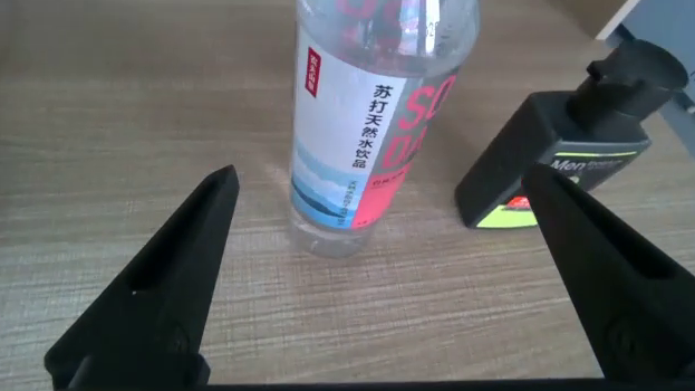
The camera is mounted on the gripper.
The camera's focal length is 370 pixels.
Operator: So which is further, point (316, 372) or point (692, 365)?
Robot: point (316, 372)
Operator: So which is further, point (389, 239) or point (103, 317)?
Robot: point (389, 239)
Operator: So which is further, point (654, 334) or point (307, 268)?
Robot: point (307, 268)
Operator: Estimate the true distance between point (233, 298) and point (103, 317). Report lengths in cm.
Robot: 14.8 centimetres
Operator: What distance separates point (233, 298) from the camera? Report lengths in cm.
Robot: 21.1 centimetres
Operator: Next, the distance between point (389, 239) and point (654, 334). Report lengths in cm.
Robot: 18.0 centimetres
